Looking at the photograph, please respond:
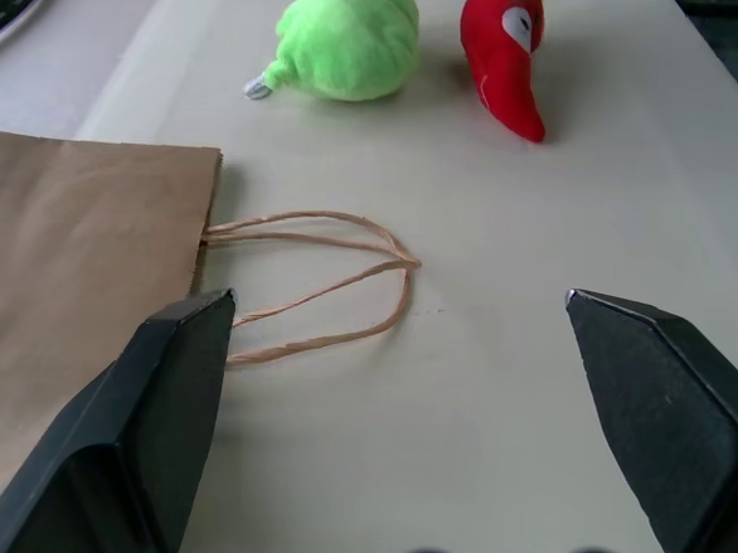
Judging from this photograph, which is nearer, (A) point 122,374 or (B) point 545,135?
(A) point 122,374

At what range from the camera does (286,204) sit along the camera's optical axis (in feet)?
0.73

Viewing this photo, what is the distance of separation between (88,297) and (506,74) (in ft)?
0.66

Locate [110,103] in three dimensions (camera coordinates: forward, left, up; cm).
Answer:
(29.4, 15.5, 10.3)

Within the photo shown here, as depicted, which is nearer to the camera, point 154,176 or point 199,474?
point 199,474

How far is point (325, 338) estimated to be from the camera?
180 millimetres

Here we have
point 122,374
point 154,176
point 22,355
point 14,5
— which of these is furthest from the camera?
point 14,5

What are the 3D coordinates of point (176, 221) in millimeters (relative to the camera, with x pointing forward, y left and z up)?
(201, 78, 22)

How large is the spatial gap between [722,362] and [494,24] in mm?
222

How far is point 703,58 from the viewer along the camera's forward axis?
0.837 feet

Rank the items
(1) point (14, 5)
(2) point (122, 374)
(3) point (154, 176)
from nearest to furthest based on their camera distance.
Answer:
(2) point (122, 374) → (3) point (154, 176) → (1) point (14, 5)

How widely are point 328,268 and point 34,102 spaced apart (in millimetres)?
241

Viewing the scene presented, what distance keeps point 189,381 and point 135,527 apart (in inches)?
0.82

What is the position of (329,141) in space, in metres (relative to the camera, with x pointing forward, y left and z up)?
(0.248, 0.020, 0.067)

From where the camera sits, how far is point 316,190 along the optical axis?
22.6cm

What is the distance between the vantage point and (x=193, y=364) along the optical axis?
0.08 meters

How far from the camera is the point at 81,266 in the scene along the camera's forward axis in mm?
181

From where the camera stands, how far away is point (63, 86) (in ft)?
1.02

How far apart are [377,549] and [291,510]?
28 millimetres

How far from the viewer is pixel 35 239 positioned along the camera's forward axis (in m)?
0.18

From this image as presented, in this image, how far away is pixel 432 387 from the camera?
0.544 ft

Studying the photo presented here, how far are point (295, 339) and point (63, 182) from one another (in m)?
0.12
